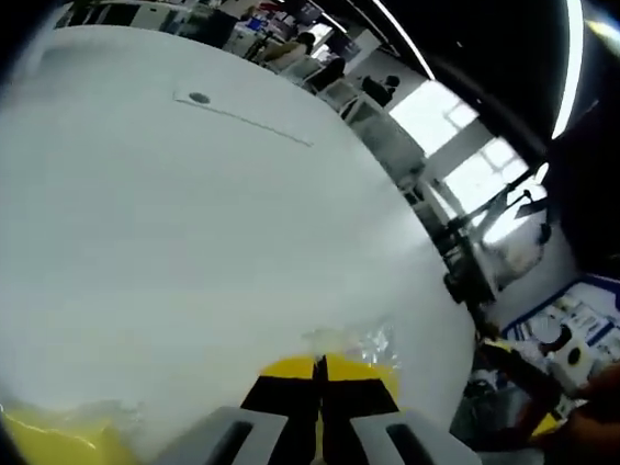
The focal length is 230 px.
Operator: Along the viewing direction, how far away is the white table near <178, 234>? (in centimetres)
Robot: 16.1 cm.
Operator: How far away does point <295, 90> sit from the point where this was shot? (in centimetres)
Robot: 77.4 cm.
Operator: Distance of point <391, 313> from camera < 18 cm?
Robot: No.
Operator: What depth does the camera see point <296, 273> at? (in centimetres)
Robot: 22.0 cm.
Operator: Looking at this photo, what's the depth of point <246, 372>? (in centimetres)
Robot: 13.1 cm.
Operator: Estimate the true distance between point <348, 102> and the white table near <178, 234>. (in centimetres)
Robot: 305.1 cm.
